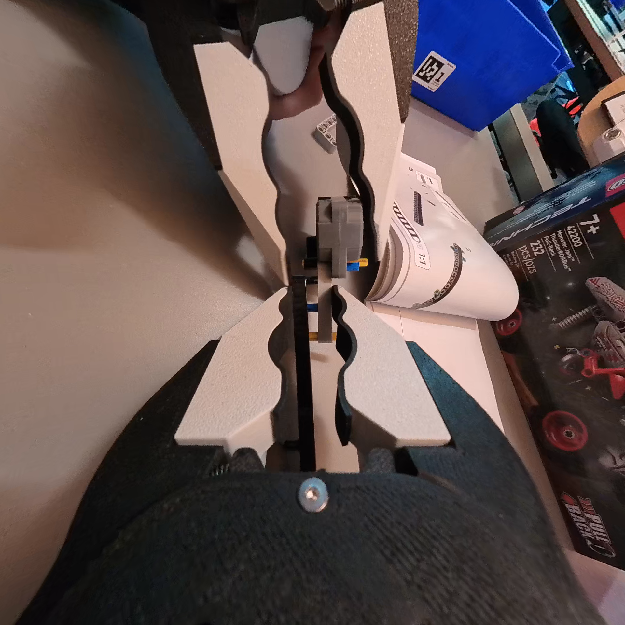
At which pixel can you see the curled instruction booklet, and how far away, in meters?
[439, 263], 0.179 meters

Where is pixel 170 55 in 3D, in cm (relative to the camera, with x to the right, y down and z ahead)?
(-5.2, -9.4, 9.6)

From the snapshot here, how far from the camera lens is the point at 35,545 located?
9.4 cm

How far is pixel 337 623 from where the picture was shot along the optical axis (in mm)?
36

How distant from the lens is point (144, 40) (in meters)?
0.176

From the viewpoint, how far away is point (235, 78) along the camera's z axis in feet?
0.334

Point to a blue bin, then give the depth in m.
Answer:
[490,50], 0.280 m

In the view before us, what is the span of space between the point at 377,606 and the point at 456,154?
42.4 cm

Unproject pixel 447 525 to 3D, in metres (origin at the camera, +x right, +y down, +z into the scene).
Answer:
(0.024, 0.037, 0.046)

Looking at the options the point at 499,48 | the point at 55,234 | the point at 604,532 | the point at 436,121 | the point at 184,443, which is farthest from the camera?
the point at 436,121

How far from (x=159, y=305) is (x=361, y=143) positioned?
0.125m

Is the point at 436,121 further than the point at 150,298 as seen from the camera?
Yes

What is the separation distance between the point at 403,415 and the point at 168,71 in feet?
0.470

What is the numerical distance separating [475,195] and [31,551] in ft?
1.463

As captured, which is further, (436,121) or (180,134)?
(436,121)

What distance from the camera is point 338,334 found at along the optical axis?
0.106 metres

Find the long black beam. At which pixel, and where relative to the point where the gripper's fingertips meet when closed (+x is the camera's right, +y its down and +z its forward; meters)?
(304, 372), offset (-0.004, 0.046, -0.013)

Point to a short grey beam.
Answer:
[326,314]

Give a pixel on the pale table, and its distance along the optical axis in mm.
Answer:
(101, 287), 125 mm

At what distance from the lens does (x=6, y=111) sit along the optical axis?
0.128 m

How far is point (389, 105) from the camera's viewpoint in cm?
11.3

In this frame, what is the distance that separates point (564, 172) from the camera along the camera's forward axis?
1.769 m
